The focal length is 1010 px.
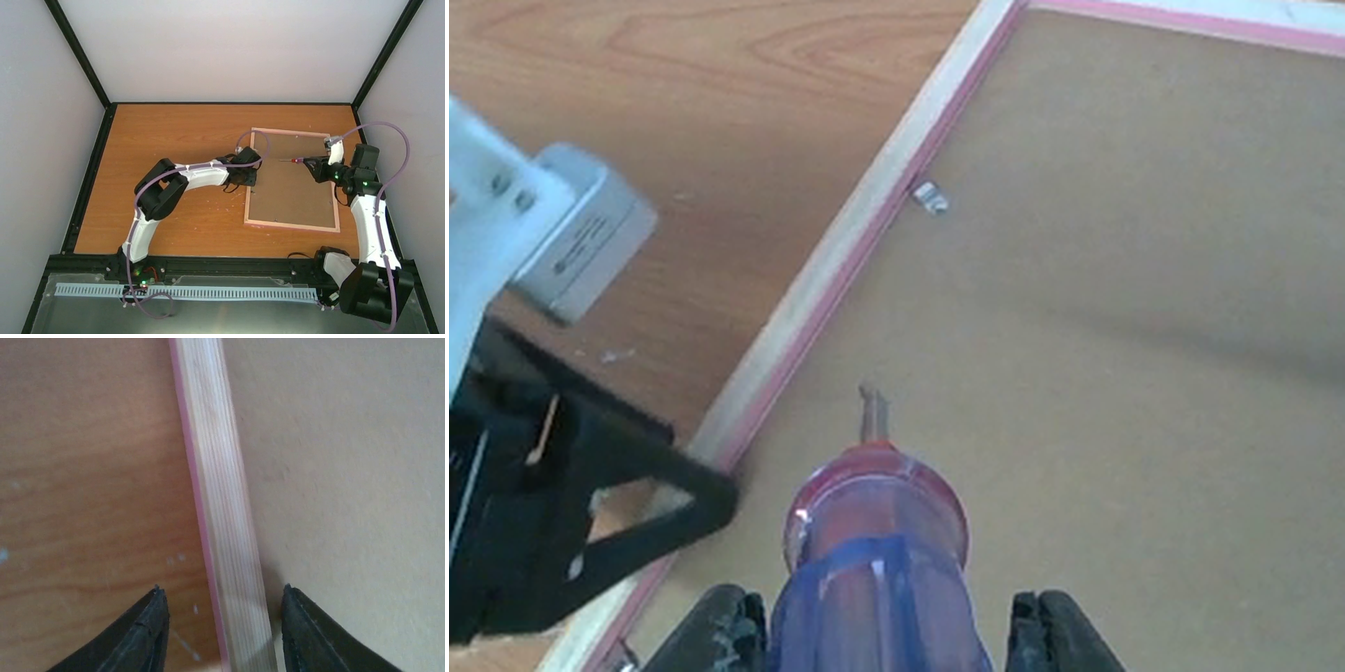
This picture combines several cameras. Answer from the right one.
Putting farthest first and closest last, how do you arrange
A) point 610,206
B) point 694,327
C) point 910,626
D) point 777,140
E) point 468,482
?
point 777,140
point 694,327
point 610,206
point 468,482
point 910,626

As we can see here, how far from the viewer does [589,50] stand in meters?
0.518

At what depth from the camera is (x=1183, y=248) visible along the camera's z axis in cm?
34.0

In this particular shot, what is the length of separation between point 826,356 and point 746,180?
103 millimetres

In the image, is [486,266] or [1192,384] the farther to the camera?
[1192,384]

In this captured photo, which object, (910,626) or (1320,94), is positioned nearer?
(910,626)

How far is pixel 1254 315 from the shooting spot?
0.320m

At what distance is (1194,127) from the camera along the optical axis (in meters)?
0.364

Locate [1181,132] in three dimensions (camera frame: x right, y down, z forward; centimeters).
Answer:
(10.3, -7.4, 36.5)

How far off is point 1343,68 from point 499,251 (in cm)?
28.9

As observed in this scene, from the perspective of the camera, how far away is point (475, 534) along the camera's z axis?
0.253m

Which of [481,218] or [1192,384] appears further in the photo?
[1192,384]

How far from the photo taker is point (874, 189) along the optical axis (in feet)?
1.283

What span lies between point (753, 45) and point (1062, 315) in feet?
0.731

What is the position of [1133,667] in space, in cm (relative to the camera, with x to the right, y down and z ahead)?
(6.4, 9.1, 28.1)

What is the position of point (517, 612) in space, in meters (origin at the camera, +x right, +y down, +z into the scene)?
(-0.101, 0.073, 0.269)

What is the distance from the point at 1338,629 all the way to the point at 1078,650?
22.5 cm

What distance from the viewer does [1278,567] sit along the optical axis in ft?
0.922

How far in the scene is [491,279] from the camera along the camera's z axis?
10.27 inches

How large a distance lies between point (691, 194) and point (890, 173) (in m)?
0.097

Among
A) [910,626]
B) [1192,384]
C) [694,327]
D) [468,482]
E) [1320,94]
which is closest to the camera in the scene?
[910,626]

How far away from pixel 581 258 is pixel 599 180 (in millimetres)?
22

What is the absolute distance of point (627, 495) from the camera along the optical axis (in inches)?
14.30
